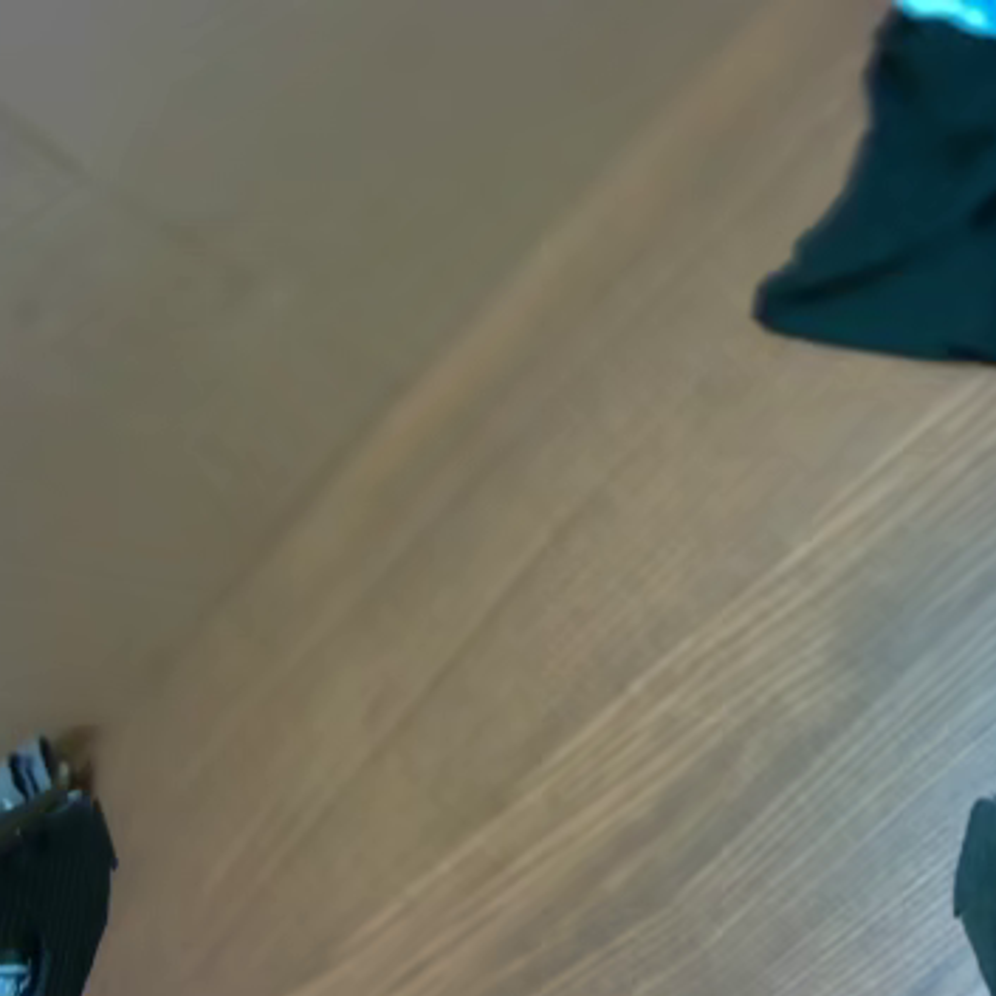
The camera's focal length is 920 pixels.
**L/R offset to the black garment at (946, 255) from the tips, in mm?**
178 mm right

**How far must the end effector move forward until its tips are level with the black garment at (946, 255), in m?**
0.336 m

